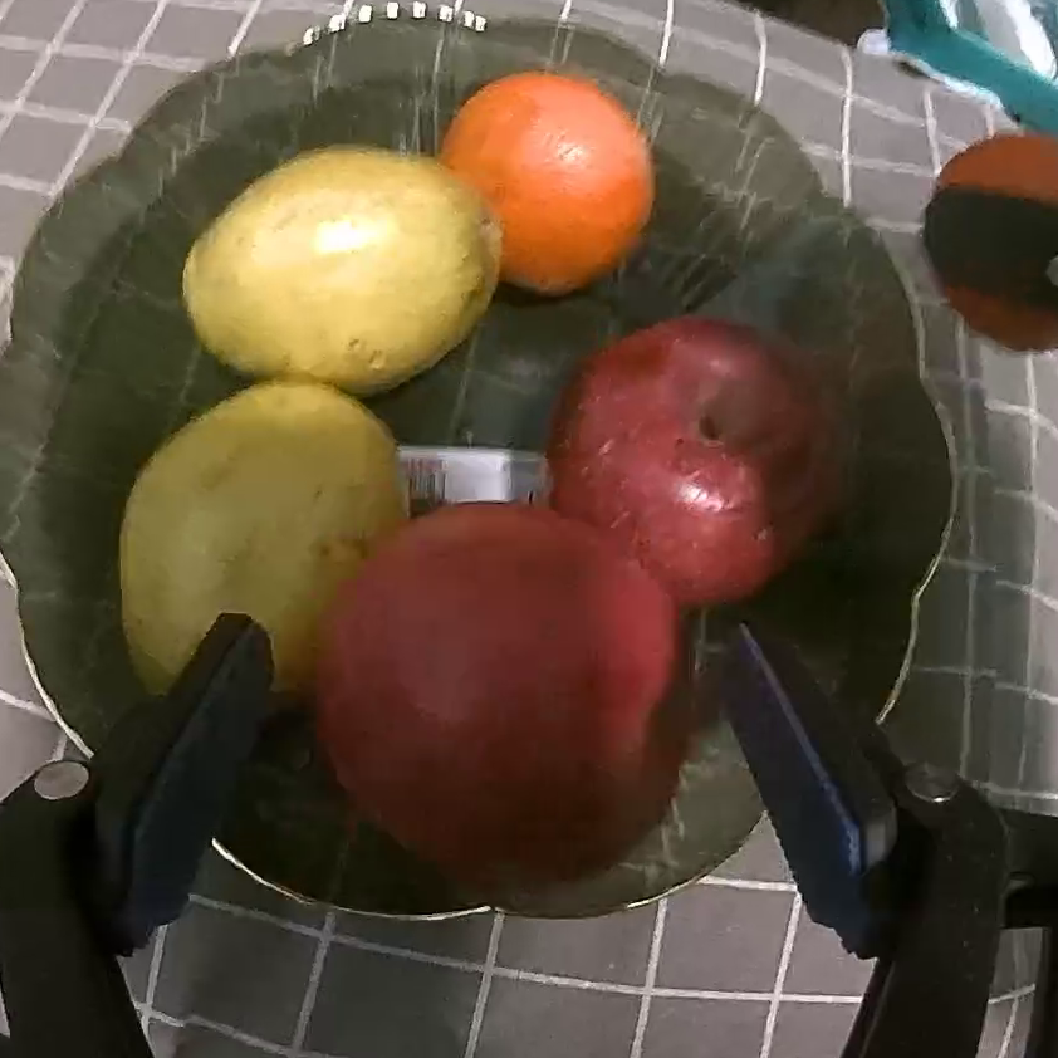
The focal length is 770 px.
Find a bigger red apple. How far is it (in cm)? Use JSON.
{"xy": [689, 444], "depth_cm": 16.4}
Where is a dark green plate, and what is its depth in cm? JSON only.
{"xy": [103, 371], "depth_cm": 18.3}
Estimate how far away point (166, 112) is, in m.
0.196
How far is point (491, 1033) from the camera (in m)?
0.143
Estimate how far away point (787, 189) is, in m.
0.215
